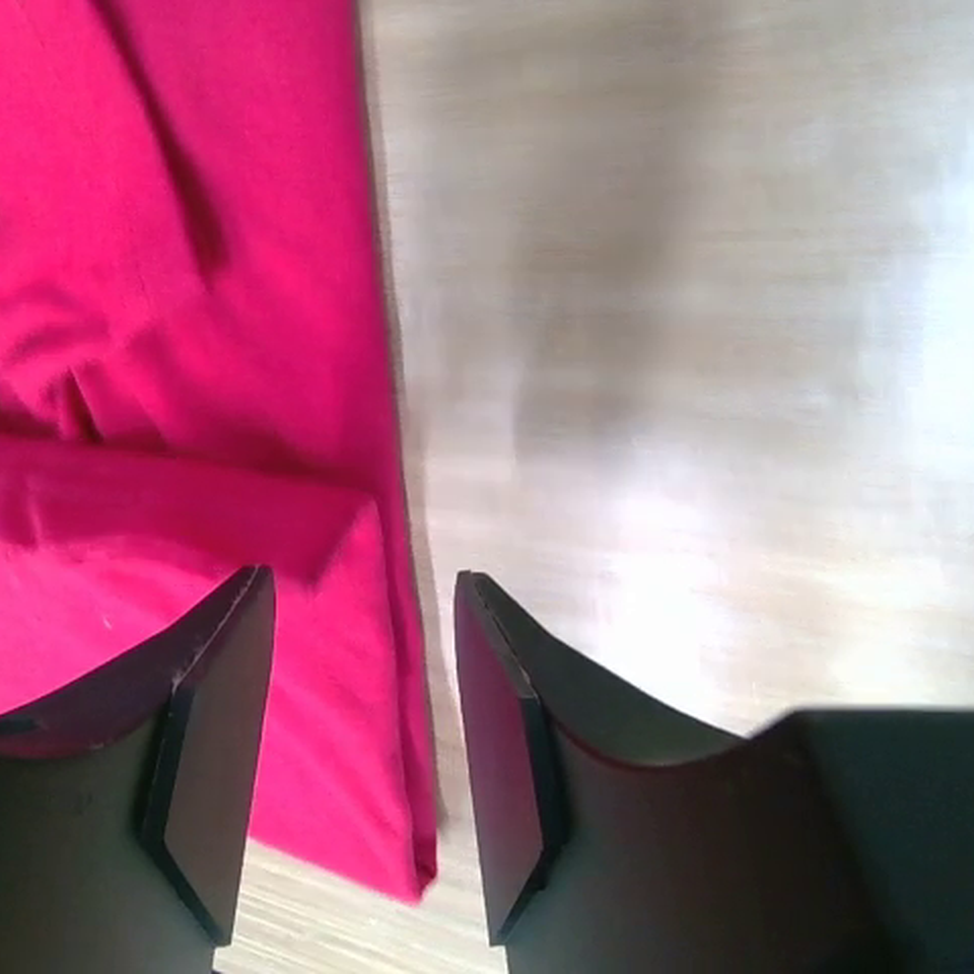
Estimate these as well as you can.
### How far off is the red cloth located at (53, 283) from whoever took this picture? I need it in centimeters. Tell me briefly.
That's 18.0 cm.

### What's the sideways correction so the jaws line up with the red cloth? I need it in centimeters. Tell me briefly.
From here, 7.1 cm left.

